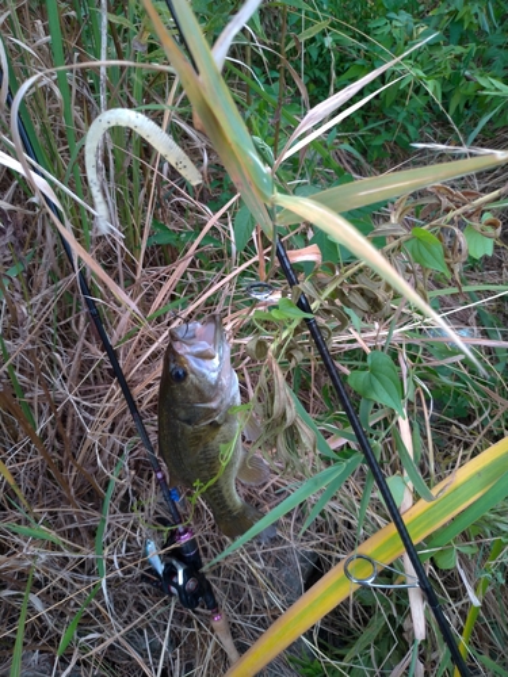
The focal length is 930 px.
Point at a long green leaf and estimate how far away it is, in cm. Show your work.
Position in the image: (363, 255)
Opposite edges: (277, 195), (480, 366)
Size in the image = √((480 - 277)² + (366 - 195)²) = 265 px
Real size ≈ 26.0 cm
Distance = focal length · real size / size in the image = 930 · 26.0 / 265 = 91.2 cm
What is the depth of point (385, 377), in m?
1.200
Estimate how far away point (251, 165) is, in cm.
94.2
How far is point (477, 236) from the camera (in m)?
1.215
